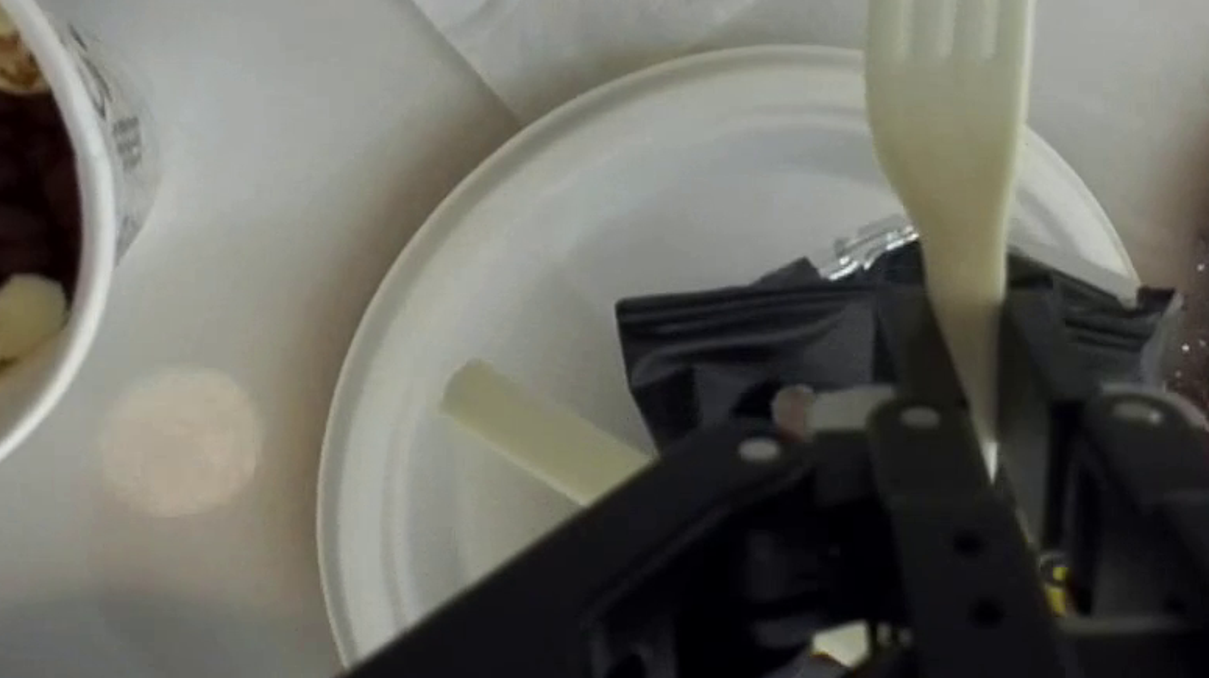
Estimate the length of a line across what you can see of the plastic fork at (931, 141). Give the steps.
Physical size ≈ 2.3 cm
Opposite edges: (873, 136), (1024, 149)
Size in the image = √((1024 − 873)² + (149 − 136)²) = 152 px
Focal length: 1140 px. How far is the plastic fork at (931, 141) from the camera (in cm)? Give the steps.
Depth = focal length × physical size / size in the image = 1140 × 2.3 / 152 = 17.2 cm
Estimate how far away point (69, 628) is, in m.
0.262
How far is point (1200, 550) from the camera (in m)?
0.097
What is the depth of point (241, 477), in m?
0.268
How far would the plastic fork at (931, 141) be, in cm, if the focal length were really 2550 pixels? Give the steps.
Depth = focal length × physical size / size in the image = 2550 × 2.3 / 152 = 38.6 cm
